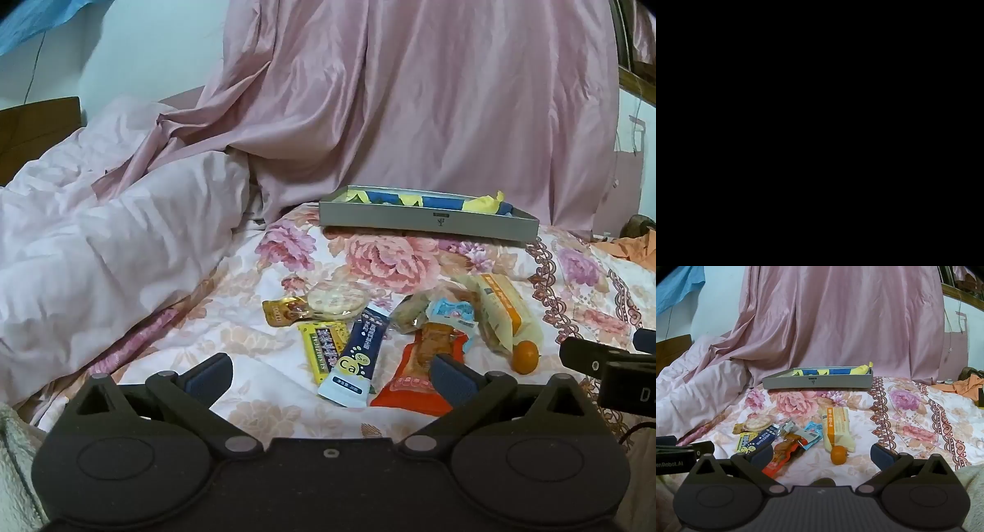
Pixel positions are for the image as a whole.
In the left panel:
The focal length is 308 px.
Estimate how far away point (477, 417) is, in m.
0.067
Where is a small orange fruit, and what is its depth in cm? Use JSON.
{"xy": [525, 356], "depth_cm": 27.7}
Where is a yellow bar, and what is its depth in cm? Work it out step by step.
Position in the image: (322, 351)
Edges: (305, 355), (346, 343)
Size in the image = √((346 - 305)² + (355 - 343)²) = 43 px
True size ≈ 4.6 cm
Depth = focal length · true size / size in the image = 308 · 4.6 / 43 = 32.9 cm
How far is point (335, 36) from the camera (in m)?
0.544
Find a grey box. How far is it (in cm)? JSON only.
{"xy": [426, 215], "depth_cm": 41.9}
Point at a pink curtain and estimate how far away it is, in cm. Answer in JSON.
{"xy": [409, 103], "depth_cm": 65.1}
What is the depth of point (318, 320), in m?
0.366
